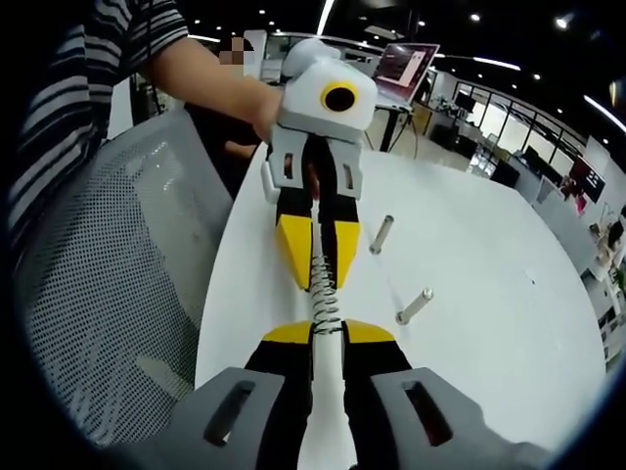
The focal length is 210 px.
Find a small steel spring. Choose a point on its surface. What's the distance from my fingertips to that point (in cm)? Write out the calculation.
Where the fingertips would meet: at (327, 327), depth ≈ 12.5 cm
Small steel spring: at (327, 323), depth ≈ 12.0 cm
Ahead = object depth - fingertip depth = 12.0 - 12.5 = -0.5 cm
Right of the fingertips ≈ -0.1 cm
Down from the fingertips ≈ -0.6 cm
Total distance = sqrt(ahead^2 + right^2 + down^2) = sqrt((-0.5)^2 + (-0.1)^2 + (-0.6)^2) = 0.8 cm
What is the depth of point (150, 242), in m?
0.160
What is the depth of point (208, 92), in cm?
19.1
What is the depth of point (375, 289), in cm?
23.0
